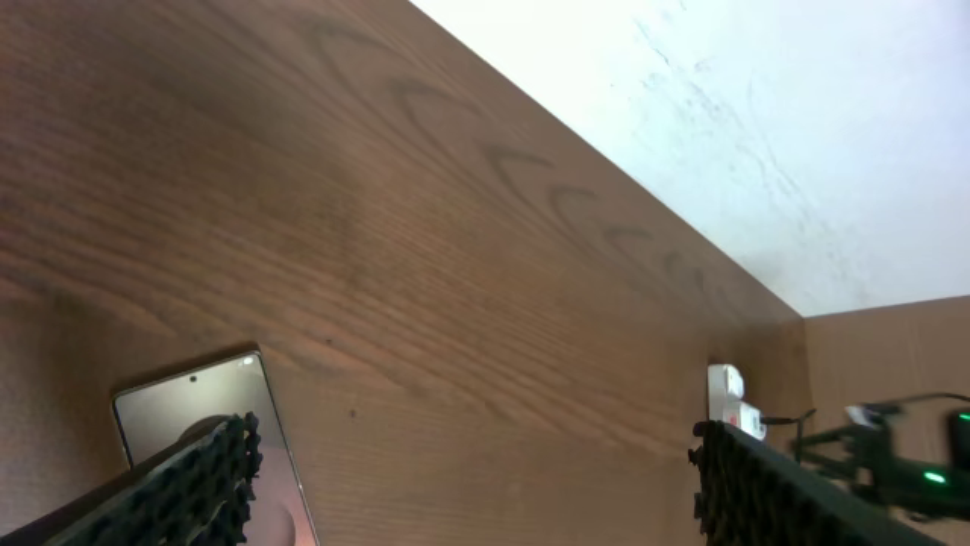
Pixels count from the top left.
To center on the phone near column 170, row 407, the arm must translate left.
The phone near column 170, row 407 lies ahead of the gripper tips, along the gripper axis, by 13.7 cm.
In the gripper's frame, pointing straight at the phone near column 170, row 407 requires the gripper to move down.
